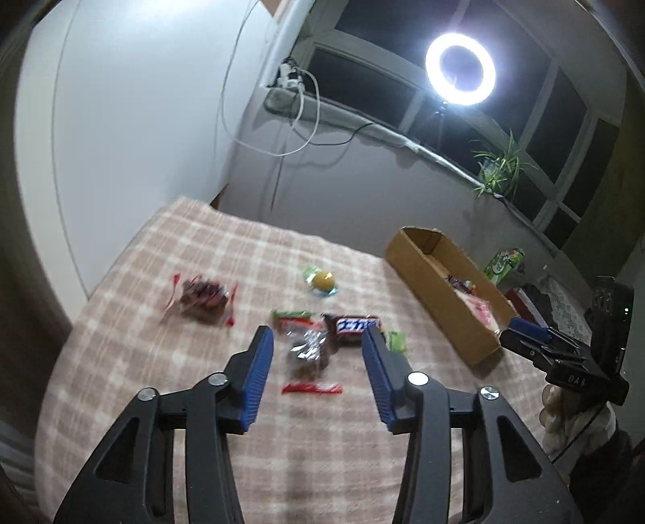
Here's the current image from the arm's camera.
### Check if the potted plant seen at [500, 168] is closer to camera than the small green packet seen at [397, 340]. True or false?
false

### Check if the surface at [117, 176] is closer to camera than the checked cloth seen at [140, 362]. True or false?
false

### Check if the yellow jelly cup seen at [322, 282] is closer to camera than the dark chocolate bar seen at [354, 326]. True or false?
false

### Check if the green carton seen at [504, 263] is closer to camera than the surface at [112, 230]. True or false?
false

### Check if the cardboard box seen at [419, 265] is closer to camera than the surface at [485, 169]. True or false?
true

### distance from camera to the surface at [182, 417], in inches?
It's roughly 2.3 inches from the lens.

